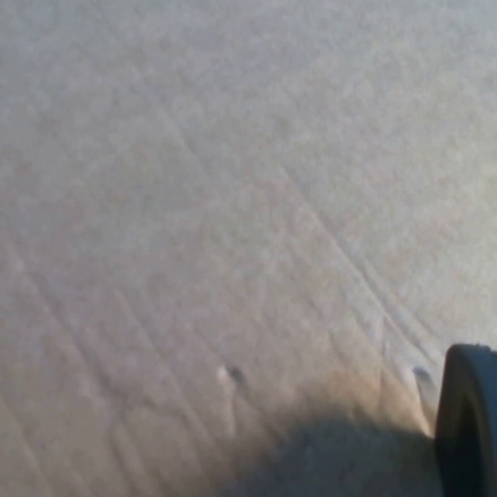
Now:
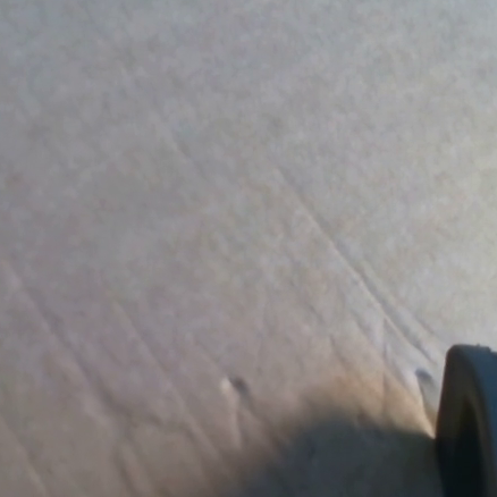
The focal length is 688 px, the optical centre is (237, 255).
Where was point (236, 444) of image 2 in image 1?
[230, 431]
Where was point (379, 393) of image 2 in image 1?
[376, 389]
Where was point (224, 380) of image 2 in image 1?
[220, 369]
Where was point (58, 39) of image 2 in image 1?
[71, 36]
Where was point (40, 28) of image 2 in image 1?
[54, 26]
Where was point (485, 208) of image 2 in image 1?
[489, 213]
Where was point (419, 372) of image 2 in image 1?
[417, 370]
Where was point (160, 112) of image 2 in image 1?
[168, 109]
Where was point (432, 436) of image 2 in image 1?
[430, 434]
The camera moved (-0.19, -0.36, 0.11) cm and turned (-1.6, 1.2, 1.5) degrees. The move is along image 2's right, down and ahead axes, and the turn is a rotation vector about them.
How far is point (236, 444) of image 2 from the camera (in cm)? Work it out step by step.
Match in image 1: (230, 431)
Lens distortion: small
With the camera's turn undone = (230, 431) rotated by (1.6, -1.2, -1.5) degrees = (220, 411)
Disparity in y = 411 - 444 = -33 px
Pixels from centre = 411 - 255 = 156 px
Depth = (focal length * move down - pixels from centre * move ahead) / disparity = (688 * (-0.36) - 156 * 0.11) / (-33) = (-247.68 - 17.16) / (-33) = -264.84 / (-33) = 8.0 cm
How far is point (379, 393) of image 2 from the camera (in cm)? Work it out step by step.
Match in image 1: (376, 389)
Lens distortion: small
With the camera's turn undone = (376, 389) rotated by (1.6, -1.2, -1.5) degrees = (364, 365)
Disparity in y = 365 - 393 = -28 px
Pixels from centre = 365 - 255 = 110 px
Depth = (focal length * move down - pixels from centre * move ahead) / disparity = (688 * (-0.36) - 110 * 0.11) / (-28) = (-247.68 - 12.1) / (-28) = -259.78 / (-28) = 9.3 cm
